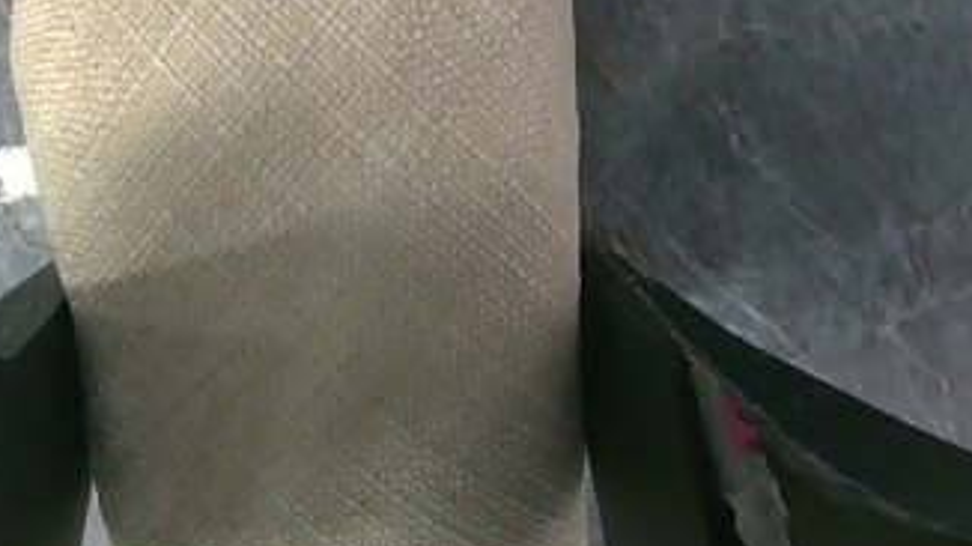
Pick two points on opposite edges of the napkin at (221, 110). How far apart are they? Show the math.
Actual span ≈ 5.9 cm
Edges: (22, 110), (576, 110)
Span in the image = 576 − 22 = 554 px
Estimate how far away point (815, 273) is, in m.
0.149
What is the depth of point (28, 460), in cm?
11.2
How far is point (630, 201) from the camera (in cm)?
14.8
